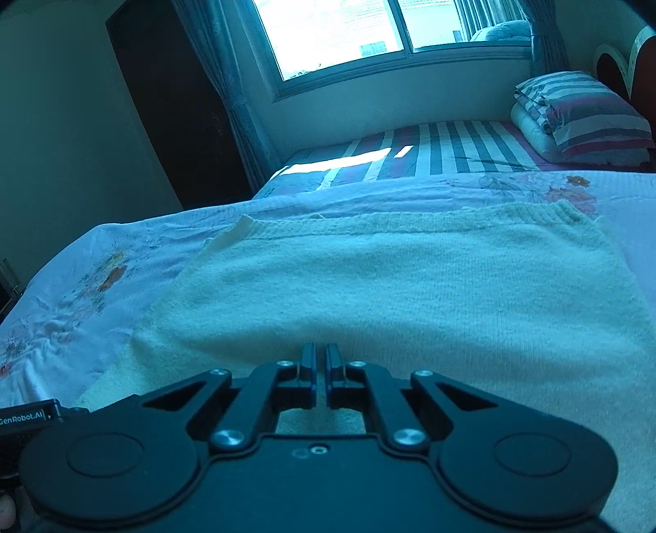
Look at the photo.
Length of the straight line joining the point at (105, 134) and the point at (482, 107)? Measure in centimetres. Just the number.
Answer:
263.4
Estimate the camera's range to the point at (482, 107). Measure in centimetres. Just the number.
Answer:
133.3
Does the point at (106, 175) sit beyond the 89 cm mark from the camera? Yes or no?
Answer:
yes
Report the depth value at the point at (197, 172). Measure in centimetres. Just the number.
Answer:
219.4
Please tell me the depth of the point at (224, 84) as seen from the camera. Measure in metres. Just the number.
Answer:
1.522
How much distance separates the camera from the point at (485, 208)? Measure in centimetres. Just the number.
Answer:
23.6
